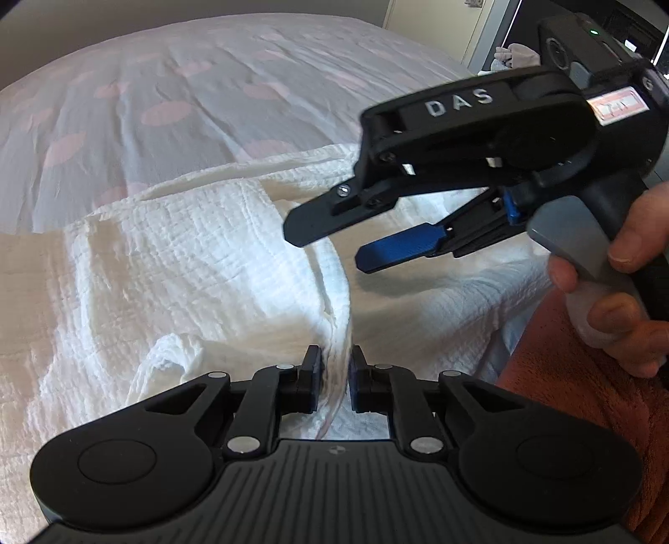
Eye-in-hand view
<question>How far back from the lens is the white crinkled garment at pixel (176, 268), in cm? Return JSON.</question>
<answer>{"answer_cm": 17.5}</answer>
<question>How far back from the lens is the bed at pixel (167, 84), in cm? Return JSON.</question>
<answer>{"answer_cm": 36.8}</answer>
<question>How far back from the lens is the spot at (567, 427), in cm? Return JSON.</question>
<answer>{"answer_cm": 5.3}</answer>
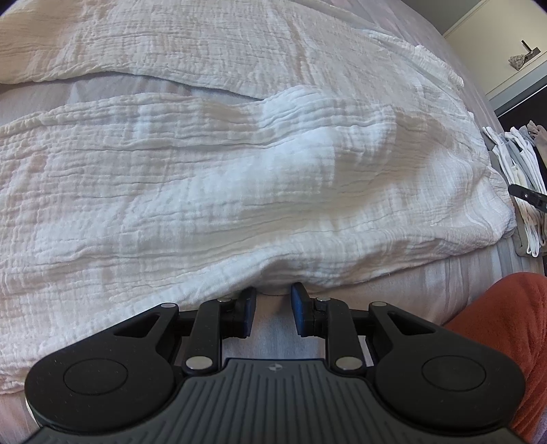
<question>How far back from the lens is the white crinkled gauze garment at pixel (239, 184), in cm? Return JSON.</question>
<answer>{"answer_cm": 14.2}</answer>
<question>How far back from the lens is the spot at (119, 77), in cm? Return JSON.</question>
<answer>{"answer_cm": 14.9}</answer>
<question>How far back from the lens is the spot at (350, 120), in cm? Return JSON.</question>
<answer>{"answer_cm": 17.9}</answer>
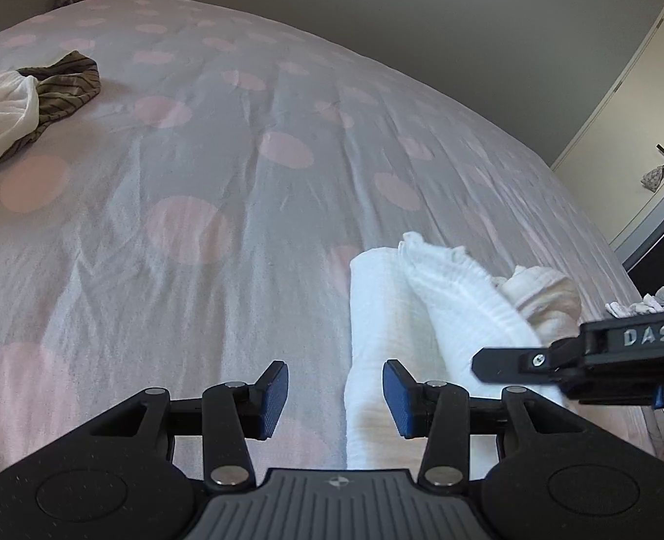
<question>How far back from the lens is the dotted bed at pixel (219, 161), in cm? Return JSON.</question>
<answer>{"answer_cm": 33.0}</answer>
<question>How far back from the lens is the spot at (215, 346), in cm? Return JSON.</question>
<answer>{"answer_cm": 21.2}</answer>
<question>How far back from the lens is the spot at (590, 23), in cm? Return JSON.</question>
<answer>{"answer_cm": 137.0}</answer>
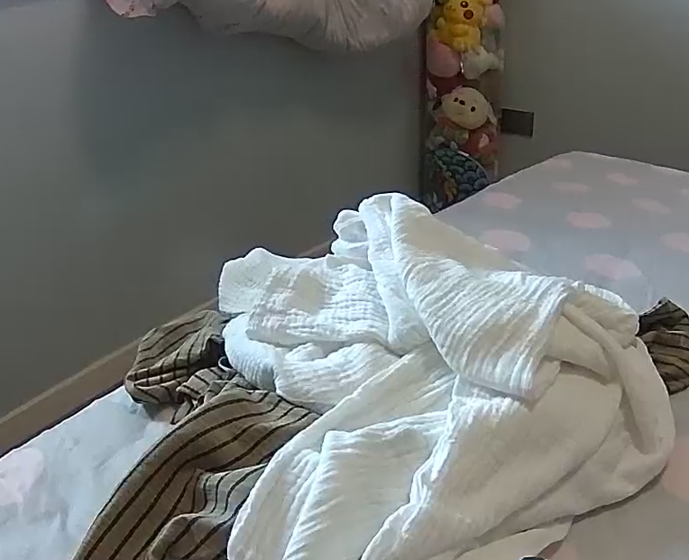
<question>How far back from the lens is the spot at (537, 117), in cm? Return JSON.</question>
<answer>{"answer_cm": 222.5}</answer>
<question>How far back from the lens is the spot at (46, 442), in cm? Return JSON.</question>
<answer>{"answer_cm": 48.5}</answer>
<question>How far back from the lens is the spot at (292, 135), in cm? Return JSON.</question>
<answer>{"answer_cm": 180.1}</answer>
